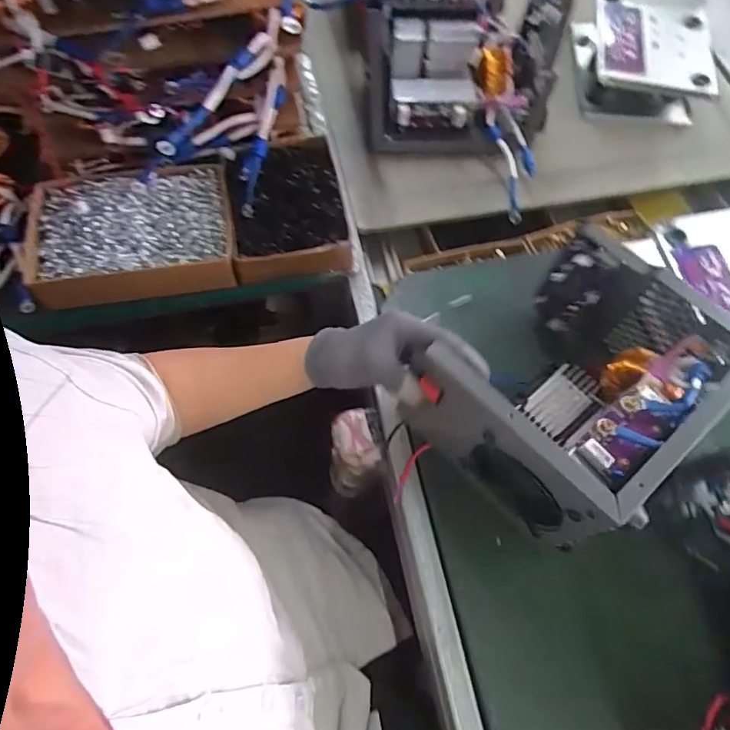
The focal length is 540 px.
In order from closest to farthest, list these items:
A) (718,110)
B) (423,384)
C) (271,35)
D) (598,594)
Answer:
1. (423,384)
2. (598,594)
3. (271,35)
4. (718,110)

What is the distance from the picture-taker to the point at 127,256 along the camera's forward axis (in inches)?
22.99

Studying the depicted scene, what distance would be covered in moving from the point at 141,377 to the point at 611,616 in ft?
1.463

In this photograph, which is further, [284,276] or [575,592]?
[284,276]

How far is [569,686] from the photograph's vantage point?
1.499 feet

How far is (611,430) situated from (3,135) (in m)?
0.737

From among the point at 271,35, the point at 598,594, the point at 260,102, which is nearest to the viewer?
the point at 598,594

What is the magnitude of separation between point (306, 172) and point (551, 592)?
0.517 meters

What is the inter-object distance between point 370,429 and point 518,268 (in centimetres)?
24.3

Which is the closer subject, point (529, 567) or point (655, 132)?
point (529, 567)

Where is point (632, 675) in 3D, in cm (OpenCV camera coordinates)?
(22.6, 26.1, 45.5)

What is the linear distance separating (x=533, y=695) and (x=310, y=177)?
573mm

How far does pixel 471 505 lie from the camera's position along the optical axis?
515 millimetres

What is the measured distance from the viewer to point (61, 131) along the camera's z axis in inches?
23.94

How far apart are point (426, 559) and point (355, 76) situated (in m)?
0.723

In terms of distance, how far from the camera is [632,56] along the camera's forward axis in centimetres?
73.3

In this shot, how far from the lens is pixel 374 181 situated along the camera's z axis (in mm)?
715

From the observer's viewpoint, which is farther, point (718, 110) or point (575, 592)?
point (718, 110)

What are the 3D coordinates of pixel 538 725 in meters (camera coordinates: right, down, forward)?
(0.142, 0.295, 0.442)

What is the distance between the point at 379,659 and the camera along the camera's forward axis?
0.579 m

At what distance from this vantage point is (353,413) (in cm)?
57.7

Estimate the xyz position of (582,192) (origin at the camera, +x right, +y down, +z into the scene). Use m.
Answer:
(0.283, -0.224, 0.702)

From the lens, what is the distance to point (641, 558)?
18.94 inches
